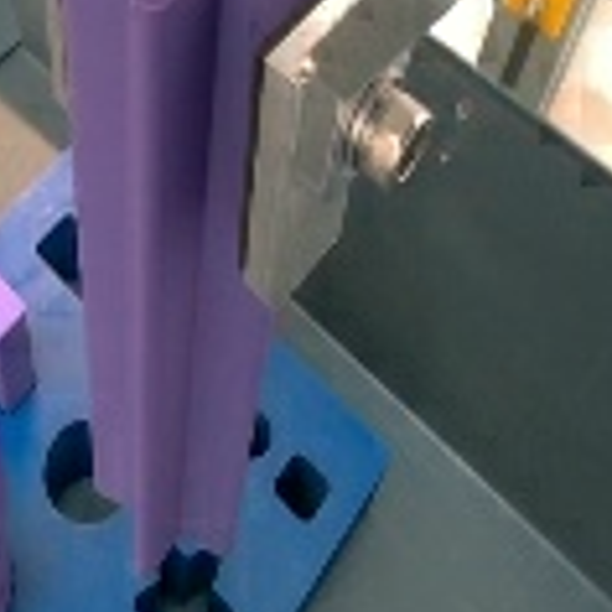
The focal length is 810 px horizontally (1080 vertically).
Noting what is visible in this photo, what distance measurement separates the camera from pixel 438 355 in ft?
1.542

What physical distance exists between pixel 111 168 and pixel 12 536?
0.268 metres

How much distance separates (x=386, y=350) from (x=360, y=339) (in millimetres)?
17

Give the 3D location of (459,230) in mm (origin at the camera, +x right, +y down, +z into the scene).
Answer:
(76, -29, 437)

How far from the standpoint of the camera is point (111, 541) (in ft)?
1.215

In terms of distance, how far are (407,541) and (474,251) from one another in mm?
123

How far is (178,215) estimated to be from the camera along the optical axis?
0.451 feet

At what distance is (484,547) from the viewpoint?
0.465 meters

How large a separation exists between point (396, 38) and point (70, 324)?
336mm

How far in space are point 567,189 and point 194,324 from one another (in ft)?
0.909

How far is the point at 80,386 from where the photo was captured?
401 millimetres

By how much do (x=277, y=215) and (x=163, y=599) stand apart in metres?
0.315

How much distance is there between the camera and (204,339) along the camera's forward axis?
16.8 cm

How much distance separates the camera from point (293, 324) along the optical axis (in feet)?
1.659

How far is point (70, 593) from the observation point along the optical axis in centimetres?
35.7

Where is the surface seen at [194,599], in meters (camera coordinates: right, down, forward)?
(-0.057, 0.112, 0.408)

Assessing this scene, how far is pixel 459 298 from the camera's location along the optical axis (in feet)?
1.480

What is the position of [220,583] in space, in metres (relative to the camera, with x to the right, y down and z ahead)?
(-0.040, 0.097, 0.374)

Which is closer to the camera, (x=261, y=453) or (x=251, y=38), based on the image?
(x=251, y=38)
